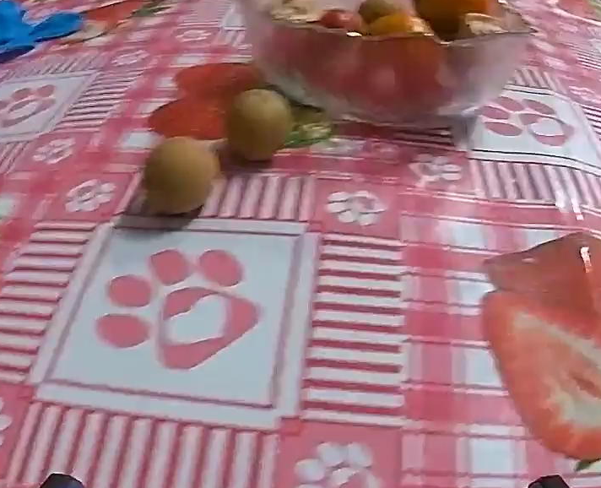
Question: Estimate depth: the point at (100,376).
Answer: 13.0 cm

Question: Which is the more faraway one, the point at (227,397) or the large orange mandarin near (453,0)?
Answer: The large orange mandarin near (453,0)

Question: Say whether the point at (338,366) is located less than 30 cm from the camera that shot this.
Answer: Yes

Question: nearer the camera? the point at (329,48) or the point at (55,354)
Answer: The point at (55,354)

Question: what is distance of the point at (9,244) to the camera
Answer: 16.7 cm

